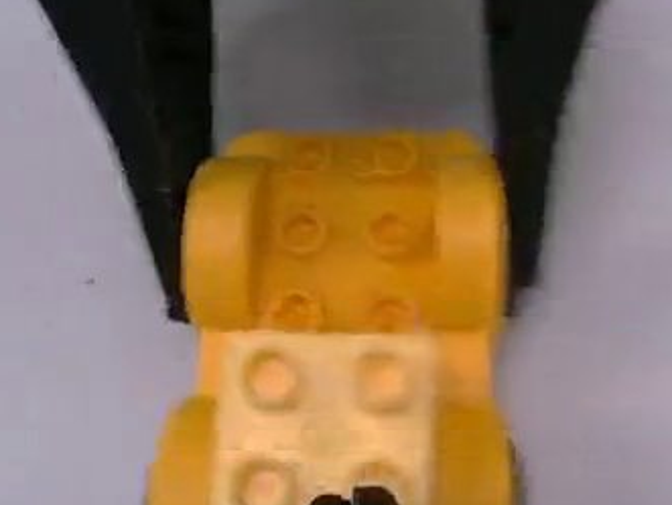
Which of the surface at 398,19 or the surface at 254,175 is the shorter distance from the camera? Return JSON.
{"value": "surface at 254,175"}
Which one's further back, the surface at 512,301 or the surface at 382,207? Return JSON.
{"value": "surface at 512,301"}
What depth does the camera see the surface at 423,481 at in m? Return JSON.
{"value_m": 0.116}
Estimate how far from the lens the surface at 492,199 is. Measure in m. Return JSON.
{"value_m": 0.133}
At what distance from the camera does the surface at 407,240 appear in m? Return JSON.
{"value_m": 0.138}
